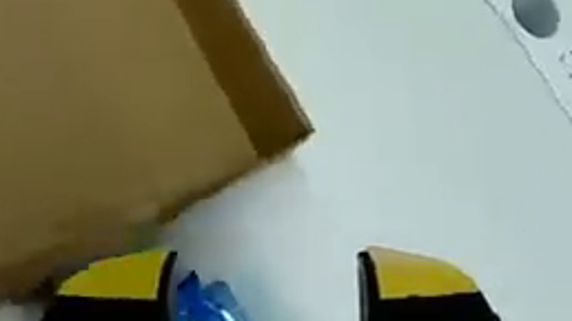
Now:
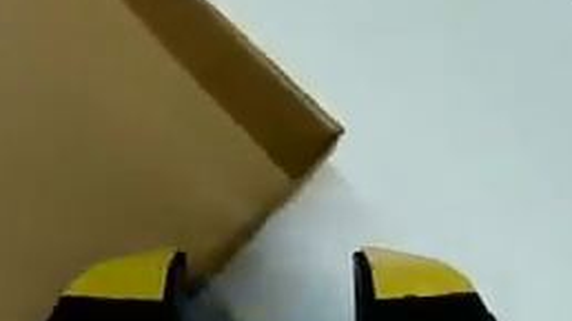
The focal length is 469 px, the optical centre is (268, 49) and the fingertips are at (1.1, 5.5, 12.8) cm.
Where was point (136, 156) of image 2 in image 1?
[144, 103]
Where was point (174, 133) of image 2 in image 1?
[178, 95]
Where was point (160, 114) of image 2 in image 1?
[168, 81]
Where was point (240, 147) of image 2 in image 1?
[226, 122]
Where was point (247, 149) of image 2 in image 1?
[231, 125]
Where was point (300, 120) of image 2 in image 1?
[282, 114]
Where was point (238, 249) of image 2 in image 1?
[197, 201]
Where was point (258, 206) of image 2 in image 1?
[225, 172]
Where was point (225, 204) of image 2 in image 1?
[198, 164]
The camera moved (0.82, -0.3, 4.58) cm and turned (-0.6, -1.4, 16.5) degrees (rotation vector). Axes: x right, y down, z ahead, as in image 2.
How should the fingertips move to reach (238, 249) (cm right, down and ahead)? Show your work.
Match in image 1: (197, 201)
Lens distortion: too large to triangulate
Depth by eye ≈ 16.1 cm
Right of the camera ≈ -1.1 cm
Down from the camera ≈ 7.3 cm
From the fingertips = (right, down, depth) - fingertips = (-1.1, 7.3, 16.1) - (1.1, 5.5, 12.8) = (-2.2, 1.8, 3.3) cm
Would the fingertips close on that exact spot? no
